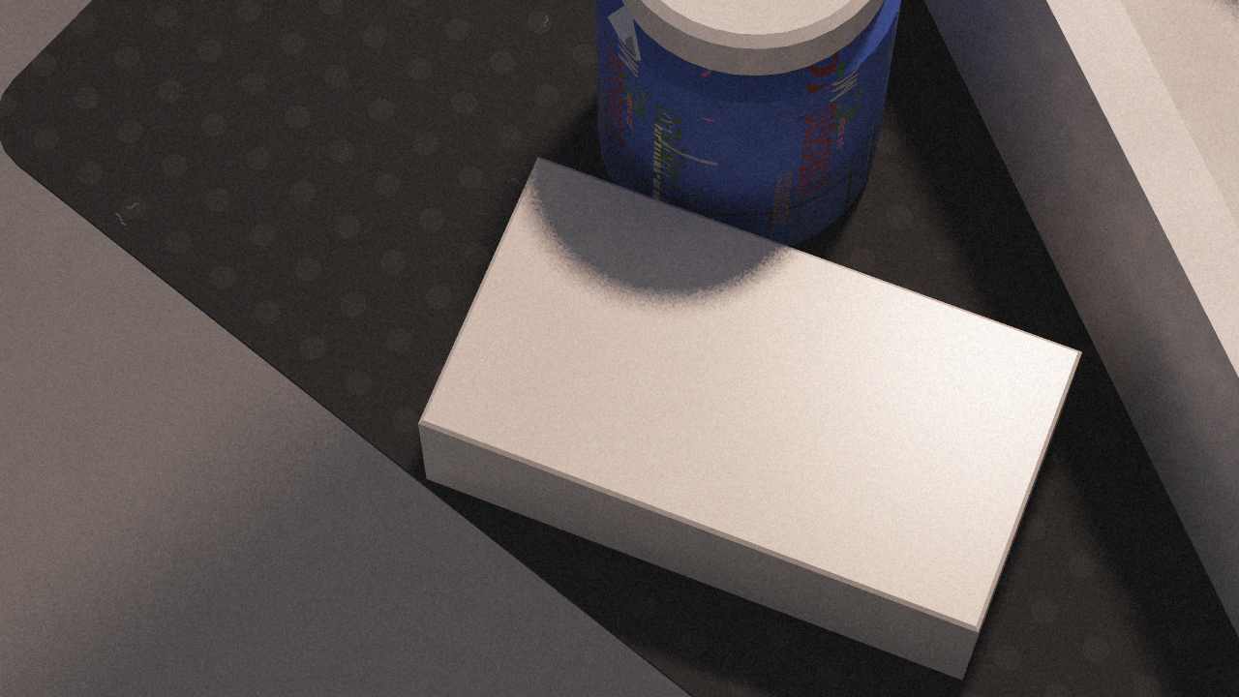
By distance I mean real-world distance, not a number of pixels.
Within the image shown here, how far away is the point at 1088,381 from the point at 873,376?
0.197 feet

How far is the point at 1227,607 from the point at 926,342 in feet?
0.275

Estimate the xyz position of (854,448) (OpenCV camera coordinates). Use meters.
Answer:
(0.047, 0.020, 0.665)

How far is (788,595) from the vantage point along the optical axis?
2.215 ft

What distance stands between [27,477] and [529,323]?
1011mm

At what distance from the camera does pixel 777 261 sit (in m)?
0.680

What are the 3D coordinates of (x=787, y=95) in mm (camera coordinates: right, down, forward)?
(32, -49, 645)

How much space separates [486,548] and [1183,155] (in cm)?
101.2

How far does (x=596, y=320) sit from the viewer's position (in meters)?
0.675

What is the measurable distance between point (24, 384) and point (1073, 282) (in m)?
1.035

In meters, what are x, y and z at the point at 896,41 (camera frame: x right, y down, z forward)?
(0.061, -0.068, 0.738)

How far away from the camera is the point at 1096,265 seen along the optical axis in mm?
688

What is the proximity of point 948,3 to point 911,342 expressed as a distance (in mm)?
90

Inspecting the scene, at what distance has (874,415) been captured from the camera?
0.668 meters

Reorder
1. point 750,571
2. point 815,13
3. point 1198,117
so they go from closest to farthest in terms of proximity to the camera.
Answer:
1. point 815,13
2. point 750,571
3. point 1198,117

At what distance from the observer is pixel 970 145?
0.728 m

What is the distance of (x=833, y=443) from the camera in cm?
66.5

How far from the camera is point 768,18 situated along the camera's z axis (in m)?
0.629

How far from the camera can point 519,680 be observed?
1606mm

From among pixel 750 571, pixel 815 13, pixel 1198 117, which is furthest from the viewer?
pixel 1198 117

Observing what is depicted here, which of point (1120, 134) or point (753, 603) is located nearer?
point (1120, 134)

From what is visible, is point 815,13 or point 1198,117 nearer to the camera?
point 815,13
